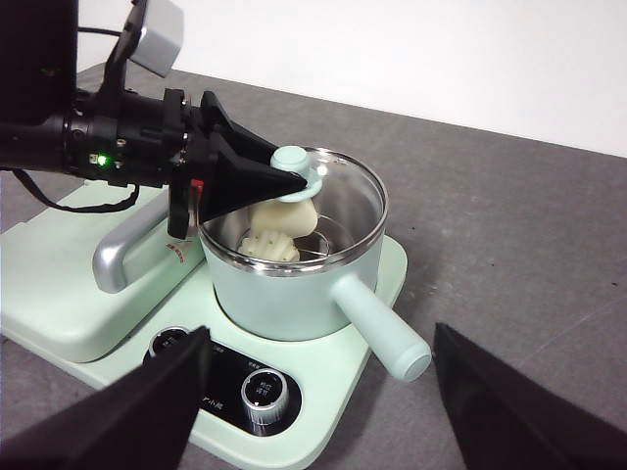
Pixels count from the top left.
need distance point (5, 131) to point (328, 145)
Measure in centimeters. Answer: 49.8
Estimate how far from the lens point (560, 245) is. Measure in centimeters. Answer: 52.8
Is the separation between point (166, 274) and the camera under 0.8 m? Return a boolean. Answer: true
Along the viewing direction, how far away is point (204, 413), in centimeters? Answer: 31.8
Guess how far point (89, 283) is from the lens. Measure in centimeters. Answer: 37.0
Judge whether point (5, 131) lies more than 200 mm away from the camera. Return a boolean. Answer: true
